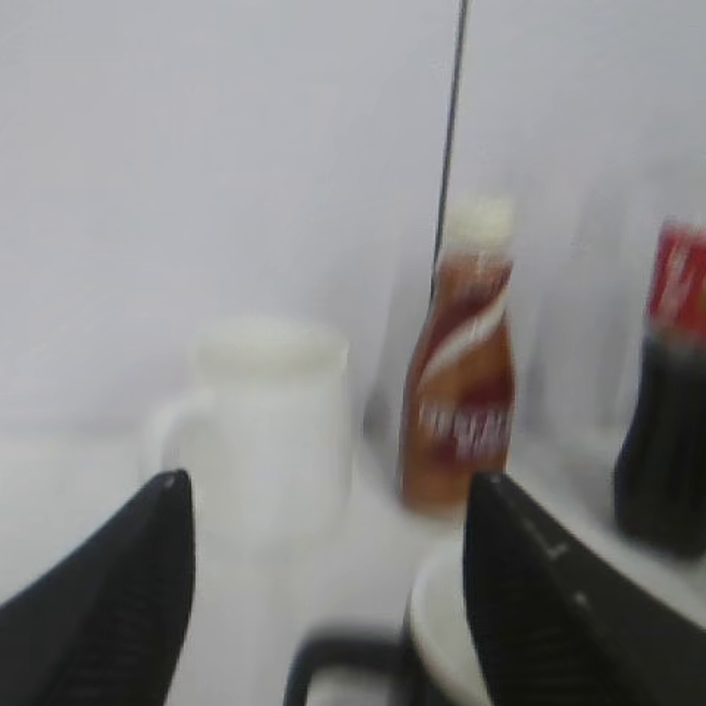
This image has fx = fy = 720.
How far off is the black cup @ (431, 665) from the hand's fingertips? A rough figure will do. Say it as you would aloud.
eight centimetres
